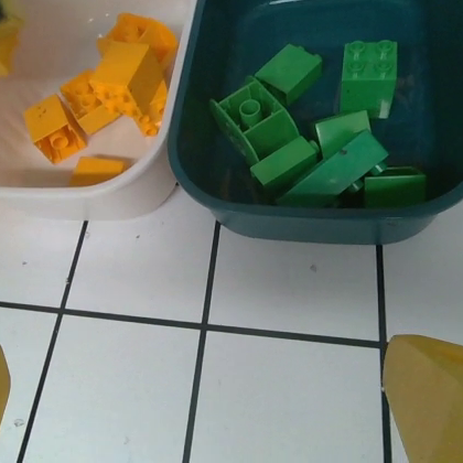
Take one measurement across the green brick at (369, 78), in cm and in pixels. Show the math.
Real size: about 3.1 cm
Endpoints: (342, 76), (396, 80)
Apparent size = sqrt((396 - 342)^2 + (80 - 76)^2) = 54 px
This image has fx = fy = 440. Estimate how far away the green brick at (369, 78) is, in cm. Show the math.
Distance from the camera = focal length * real size / apparent size = 440 * 3.1 / 54 = 25.3 cm
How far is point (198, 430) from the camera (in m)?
0.24
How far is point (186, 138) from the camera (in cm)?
26.4
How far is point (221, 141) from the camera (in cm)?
31.3
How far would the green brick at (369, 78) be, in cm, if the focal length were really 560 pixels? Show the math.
Distance from the camera = focal length * real size / apparent size = 560 * 3.1 / 54 = 32.1 cm
